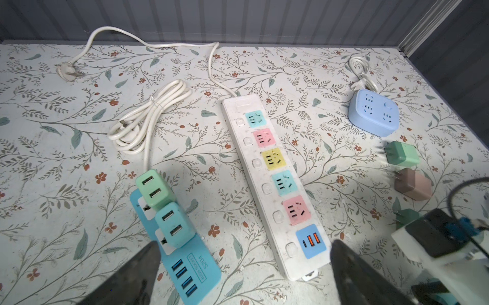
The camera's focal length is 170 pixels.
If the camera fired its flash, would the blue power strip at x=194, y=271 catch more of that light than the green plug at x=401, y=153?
Yes
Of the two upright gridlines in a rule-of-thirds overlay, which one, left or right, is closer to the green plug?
Right
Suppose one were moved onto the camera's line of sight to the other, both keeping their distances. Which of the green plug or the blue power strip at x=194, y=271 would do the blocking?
The blue power strip
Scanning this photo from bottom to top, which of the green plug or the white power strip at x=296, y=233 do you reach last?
The green plug
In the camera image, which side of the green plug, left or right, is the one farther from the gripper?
Right
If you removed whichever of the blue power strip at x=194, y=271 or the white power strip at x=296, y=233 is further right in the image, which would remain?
The blue power strip
